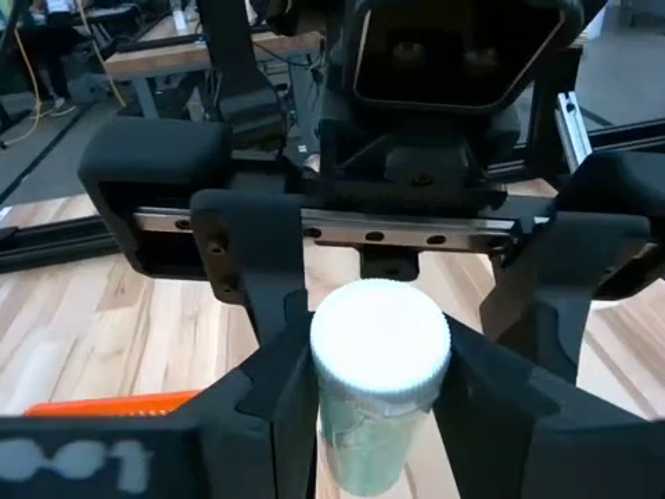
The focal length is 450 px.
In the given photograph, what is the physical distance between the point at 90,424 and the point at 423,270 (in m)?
0.43

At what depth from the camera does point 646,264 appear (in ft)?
0.49

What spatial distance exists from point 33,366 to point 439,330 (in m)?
0.44

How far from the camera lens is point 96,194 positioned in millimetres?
123

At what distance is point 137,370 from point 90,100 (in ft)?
13.26

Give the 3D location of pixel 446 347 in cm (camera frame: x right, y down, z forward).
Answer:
(2.2, 1.9, 8.5)

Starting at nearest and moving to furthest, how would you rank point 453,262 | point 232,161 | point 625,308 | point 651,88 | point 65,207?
point 232,161
point 625,308
point 453,262
point 65,207
point 651,88

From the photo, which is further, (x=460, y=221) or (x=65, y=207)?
(x=65, y=207)

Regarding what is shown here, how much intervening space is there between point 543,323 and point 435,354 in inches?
2.06

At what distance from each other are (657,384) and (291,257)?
326 millimetres

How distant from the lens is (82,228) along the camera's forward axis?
0.57 meters

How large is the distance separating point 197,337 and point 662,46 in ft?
14.59

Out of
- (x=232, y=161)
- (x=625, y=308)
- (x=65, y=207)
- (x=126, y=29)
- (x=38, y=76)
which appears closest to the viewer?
(x=232, y=161)

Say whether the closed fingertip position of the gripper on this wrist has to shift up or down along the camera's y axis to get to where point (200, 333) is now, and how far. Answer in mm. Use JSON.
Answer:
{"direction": "down", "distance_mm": 58}

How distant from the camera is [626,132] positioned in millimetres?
593

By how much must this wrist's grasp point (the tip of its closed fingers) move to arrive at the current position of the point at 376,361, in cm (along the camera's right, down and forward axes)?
(-0.3, 0.0, -2.9)

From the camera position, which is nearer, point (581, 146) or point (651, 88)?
point (581, 146)

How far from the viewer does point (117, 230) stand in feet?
0.45

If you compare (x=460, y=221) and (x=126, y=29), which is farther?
(x=126, y=29)

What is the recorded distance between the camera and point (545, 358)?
0.12 metres

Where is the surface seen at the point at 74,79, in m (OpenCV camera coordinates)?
(-2.098, -1.378, 3.635)

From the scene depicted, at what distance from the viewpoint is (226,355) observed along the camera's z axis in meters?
0.39

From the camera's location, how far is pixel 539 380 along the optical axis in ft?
0.22

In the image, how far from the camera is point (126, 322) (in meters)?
0.44

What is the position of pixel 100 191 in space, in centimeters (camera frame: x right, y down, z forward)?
(-6.3, -1.6, 12.2)

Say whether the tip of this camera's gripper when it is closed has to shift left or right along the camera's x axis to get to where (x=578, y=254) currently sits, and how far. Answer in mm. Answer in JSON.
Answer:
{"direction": "right", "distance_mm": 56}

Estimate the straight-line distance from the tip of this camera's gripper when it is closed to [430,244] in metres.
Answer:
0.05
